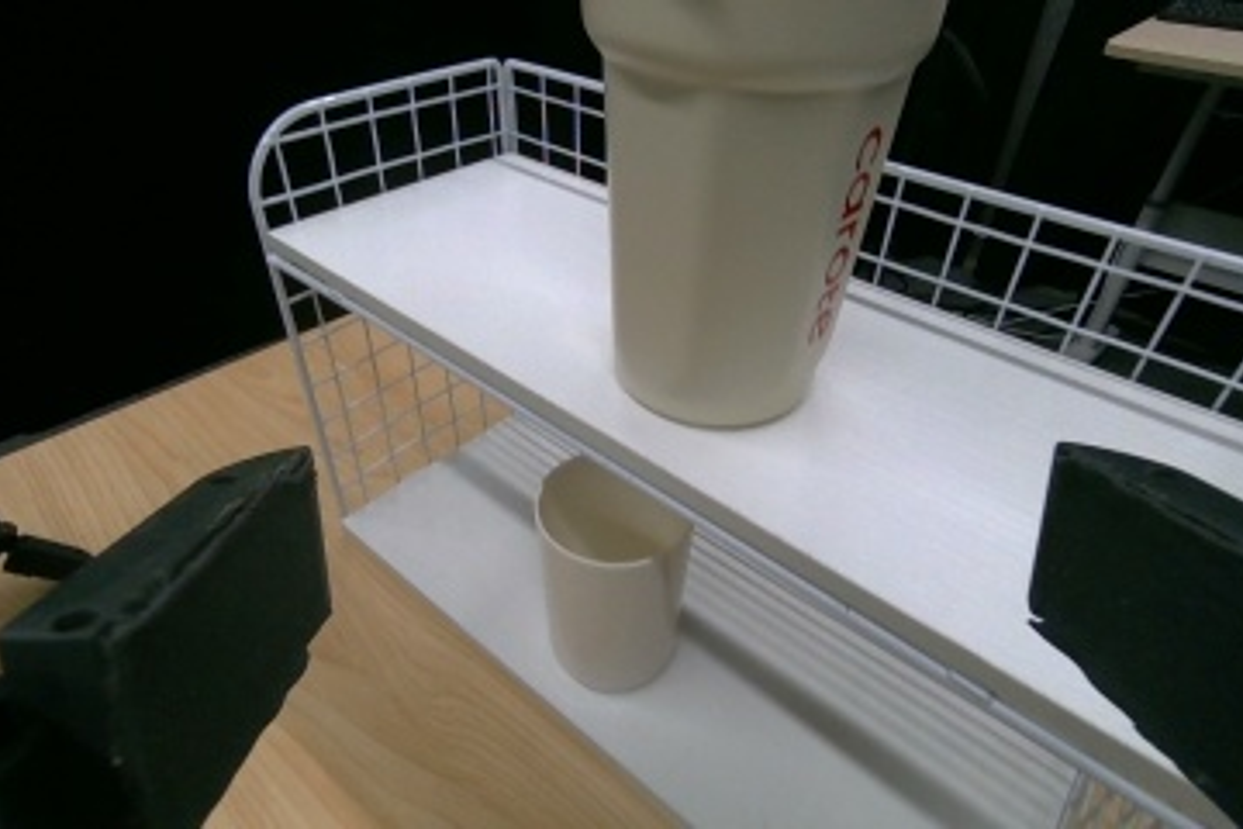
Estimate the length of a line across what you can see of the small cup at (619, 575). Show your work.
True span ≈ 6.1 cm
Endpoints: (543, 575), (685, 575)
Span in the image = 685 - 543 = 142 px
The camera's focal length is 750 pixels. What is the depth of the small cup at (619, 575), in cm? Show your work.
Distance = focal length * true span / span in the image = 750 * 6.1 / 142 = 32.2 cm
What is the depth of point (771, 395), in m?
0.231
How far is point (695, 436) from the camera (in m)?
0.237
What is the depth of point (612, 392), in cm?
25.4
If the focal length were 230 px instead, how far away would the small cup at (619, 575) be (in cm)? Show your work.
Distance = focal length * true span / span in the image = 230 * 6.1 / 142 = 9.9 cm
